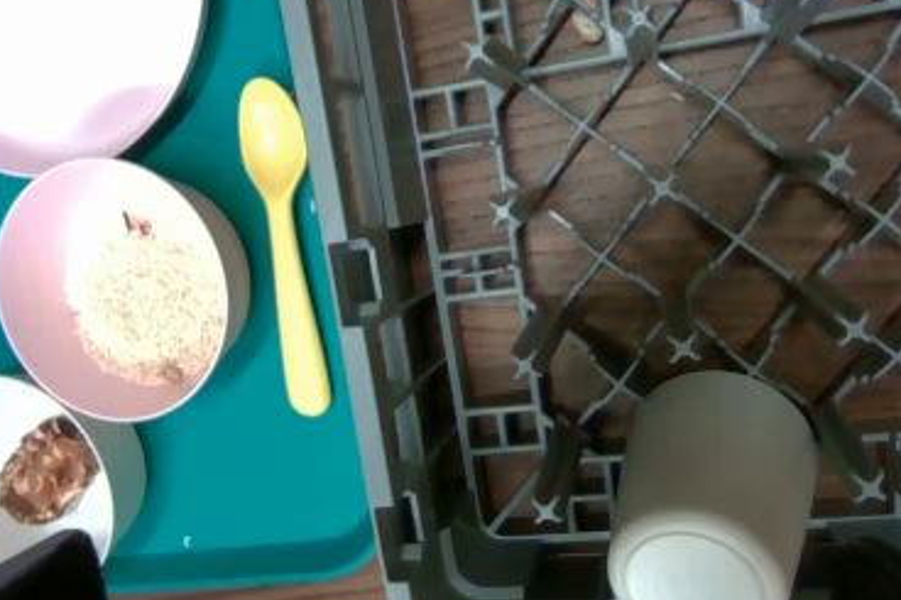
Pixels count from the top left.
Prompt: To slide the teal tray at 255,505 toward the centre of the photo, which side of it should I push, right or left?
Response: left

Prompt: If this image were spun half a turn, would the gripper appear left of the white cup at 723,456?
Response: no

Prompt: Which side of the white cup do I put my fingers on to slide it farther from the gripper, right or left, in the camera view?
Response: left

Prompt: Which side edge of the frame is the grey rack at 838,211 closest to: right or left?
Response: right

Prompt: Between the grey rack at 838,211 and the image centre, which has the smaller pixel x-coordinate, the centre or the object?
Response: the centre

